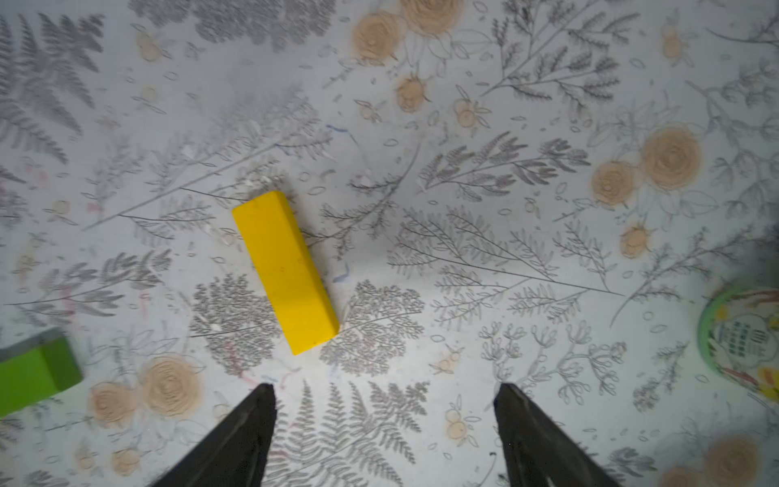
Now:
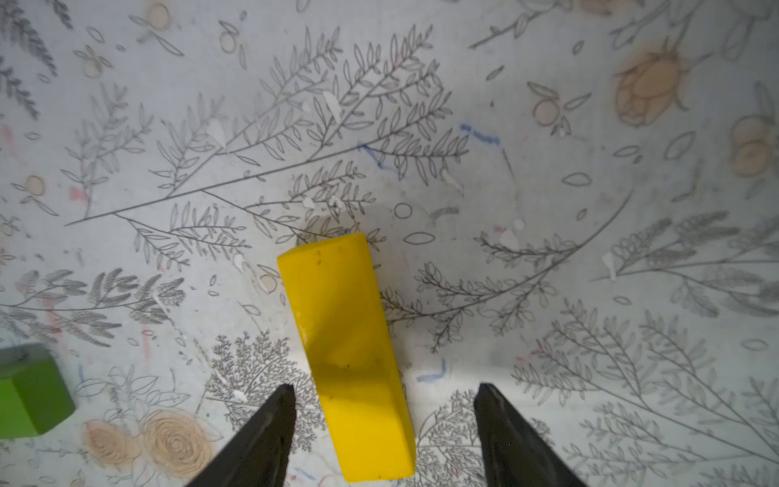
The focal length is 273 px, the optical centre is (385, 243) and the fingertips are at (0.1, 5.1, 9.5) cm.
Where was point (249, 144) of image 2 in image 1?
[208, 155]
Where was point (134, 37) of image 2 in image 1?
[134, 107]
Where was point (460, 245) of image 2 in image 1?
[340, 189]
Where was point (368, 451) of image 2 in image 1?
[305, 323]
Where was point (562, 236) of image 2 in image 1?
[392, 174]
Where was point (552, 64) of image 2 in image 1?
[364, 90]
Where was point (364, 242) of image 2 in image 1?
[284, 197]
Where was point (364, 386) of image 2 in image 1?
[298, 287]
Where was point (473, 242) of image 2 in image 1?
[346, 186]
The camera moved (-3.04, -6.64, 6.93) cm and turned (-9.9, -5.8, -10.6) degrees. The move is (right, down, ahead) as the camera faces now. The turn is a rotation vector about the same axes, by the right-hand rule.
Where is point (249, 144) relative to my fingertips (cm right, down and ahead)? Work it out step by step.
In image 1: (208, 155)
Lens distortion: small
With the camera's turn undone = (208, 155) rotated by (9.9, 5.8, 10.6) degrees = (256, 76)
Shift in y = 76 − 144 = -68 px
Pixels from centre = 76 − 243 = -167 px
Depth = (focal length × move down − pixels from centre × move ahead) ÷ shift = (273 × (-6.64) − (-167) × 6.93) ÷ (-68) = (-1812.72 − (-1157.31)) ÷ (-68) = -655.41 ÷ (-68) = 9.6 cm
Right of the camera ≈ -4.8 cm
Down from the camera ≈ -3.2 cm
Offset = (right, down, depth) − fingertips = (-4.8, -3.2, 9.6) − (0.1, 5.1, 9.5) = (-4.9, -8.3, 0.1) cm
Between the fingers? no
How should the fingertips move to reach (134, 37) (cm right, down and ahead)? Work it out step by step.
In image 1: (134, 107)
Lens distortion: small
With the camera's turn undone = (134, 107) rotated by (9.9, 5.8, 10.6) degrees = (189, 12)
Shift in x = 189 − 134 = 55 px
Pixels from centre = 189 − 385 = -196 px
Depth = (focal length × move right − pixels from centre × move ahead) ÷ shift = (273 × (-3.04) − (-196) × 6.93) ÷ 55 = (-829.92 − (-1358.28)) ÷ 55 = 528.36 ÷ 55 = 9.6 cm
Right of the camera ≈ -8.9 cm
Down from the camera ≈ -6.8 cm
Offset = (right, down, depth) − fingertips = (-8.9, -6.8, 9.6) − (0.1, 5.1, 9.5) = (-9.0, -11.9, 0.1) cm
Between the fingers? no
